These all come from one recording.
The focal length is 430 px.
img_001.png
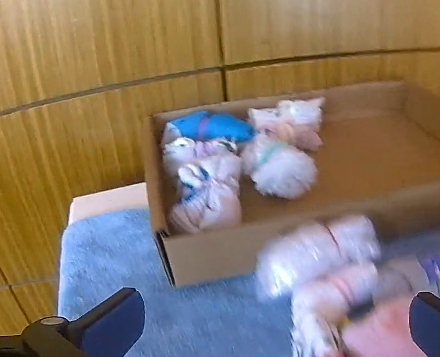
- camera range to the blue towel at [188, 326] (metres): 0.278
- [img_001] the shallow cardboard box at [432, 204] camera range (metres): 0.305
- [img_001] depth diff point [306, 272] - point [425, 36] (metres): -0.207
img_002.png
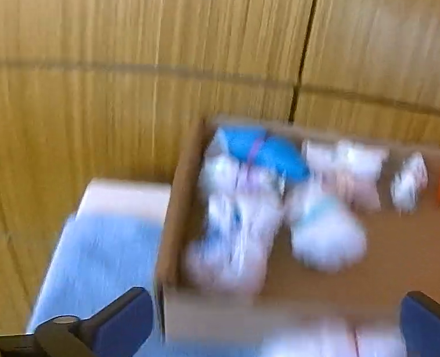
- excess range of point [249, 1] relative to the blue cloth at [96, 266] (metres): 0.050
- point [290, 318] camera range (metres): 0.220
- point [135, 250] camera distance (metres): 0.310
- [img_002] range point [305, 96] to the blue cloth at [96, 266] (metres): 0.235
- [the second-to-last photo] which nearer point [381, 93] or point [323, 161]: point [323, 161]
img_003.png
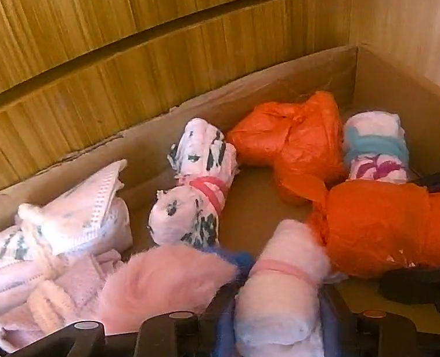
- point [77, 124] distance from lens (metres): 0.173
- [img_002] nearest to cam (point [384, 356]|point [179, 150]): point [384, 356]
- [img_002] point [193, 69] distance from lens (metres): 0.386
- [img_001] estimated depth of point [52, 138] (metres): 0.465
